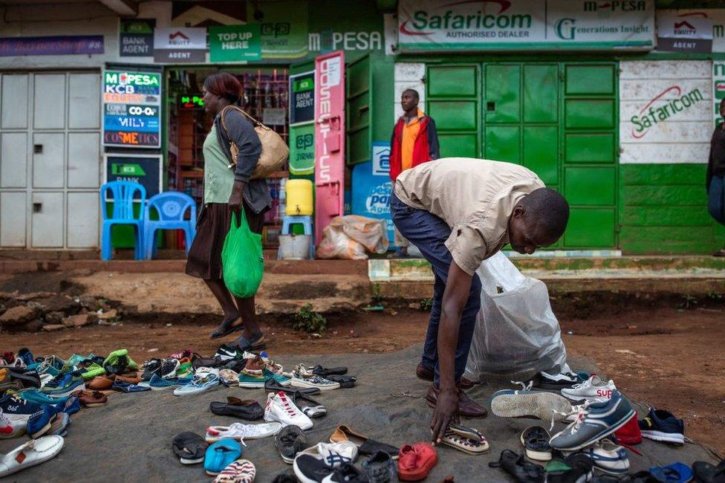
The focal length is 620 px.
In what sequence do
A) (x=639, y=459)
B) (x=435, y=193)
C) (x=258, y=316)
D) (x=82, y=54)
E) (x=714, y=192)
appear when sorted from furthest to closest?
1. (x=82, y=54)
2. (x=714, y=192)
3. (x=258, y=316)
4. (x=435, y=193)
5. (x=639, y=459)

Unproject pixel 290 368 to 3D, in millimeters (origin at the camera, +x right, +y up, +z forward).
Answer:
(-446, -785, 3818)

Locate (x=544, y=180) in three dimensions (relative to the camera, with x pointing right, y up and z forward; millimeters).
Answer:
(2422, 804, 8227)

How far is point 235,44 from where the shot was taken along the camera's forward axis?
27.3ft

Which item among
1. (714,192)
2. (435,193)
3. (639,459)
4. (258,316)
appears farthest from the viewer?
(714,192)

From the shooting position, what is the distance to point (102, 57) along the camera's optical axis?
8.35 meters

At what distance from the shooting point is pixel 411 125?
286 inches

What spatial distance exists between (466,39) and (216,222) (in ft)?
16.9

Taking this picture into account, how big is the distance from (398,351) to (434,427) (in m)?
1.92

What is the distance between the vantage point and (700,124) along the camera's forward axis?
815cm

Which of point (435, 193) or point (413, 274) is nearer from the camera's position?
point (435, 193)

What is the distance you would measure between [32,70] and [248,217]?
6180mm

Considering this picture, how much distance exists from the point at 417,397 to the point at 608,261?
4.66 metres

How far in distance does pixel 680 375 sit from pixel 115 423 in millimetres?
3250

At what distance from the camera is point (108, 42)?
8.34 m

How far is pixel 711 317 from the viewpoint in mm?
6133

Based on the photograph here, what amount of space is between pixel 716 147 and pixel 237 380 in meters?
6.15

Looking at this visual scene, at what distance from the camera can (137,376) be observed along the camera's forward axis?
3680mm

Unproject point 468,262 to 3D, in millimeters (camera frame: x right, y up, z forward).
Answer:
(403, -81, 2355)

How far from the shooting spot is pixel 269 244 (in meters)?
9.22

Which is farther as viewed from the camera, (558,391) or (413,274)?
(413,274)

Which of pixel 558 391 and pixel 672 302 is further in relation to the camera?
pixel 672 302

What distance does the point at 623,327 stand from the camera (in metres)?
6.00
